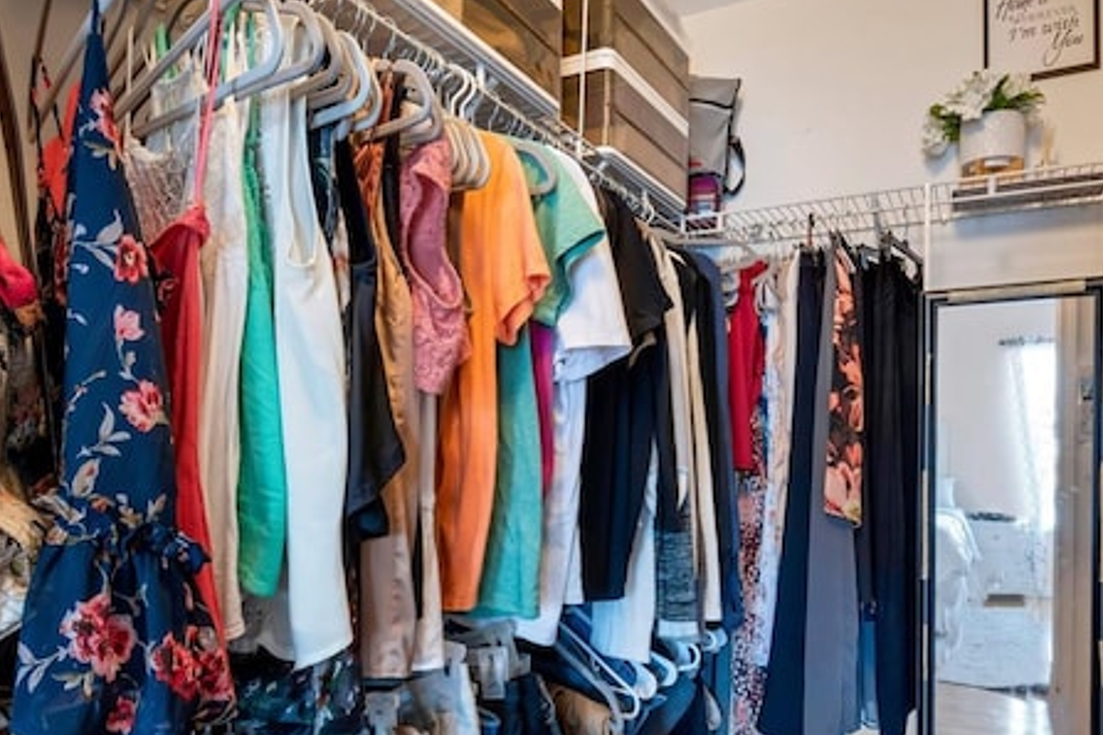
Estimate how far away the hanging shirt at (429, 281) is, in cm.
90.6
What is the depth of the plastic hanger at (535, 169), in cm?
106.8
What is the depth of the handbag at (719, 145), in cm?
206.4
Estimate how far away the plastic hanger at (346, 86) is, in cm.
80.1
